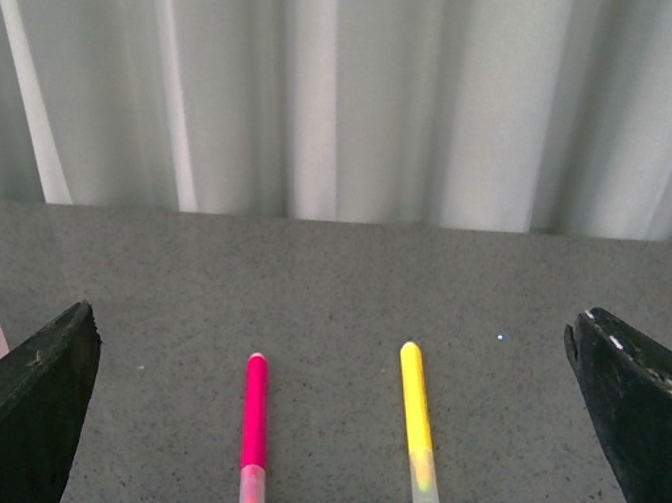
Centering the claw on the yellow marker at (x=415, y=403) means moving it 8.4 cm right and 24.9 cm down.
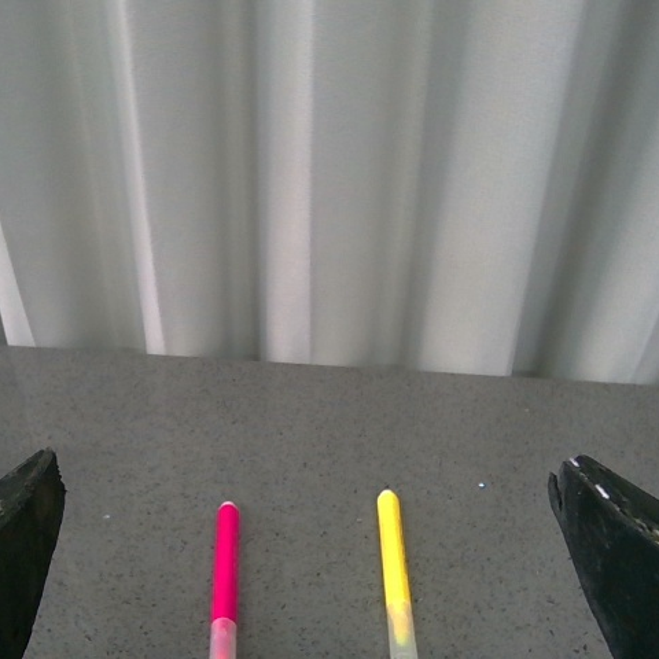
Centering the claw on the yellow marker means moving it 8.3 cm right and 24.9 cm down.
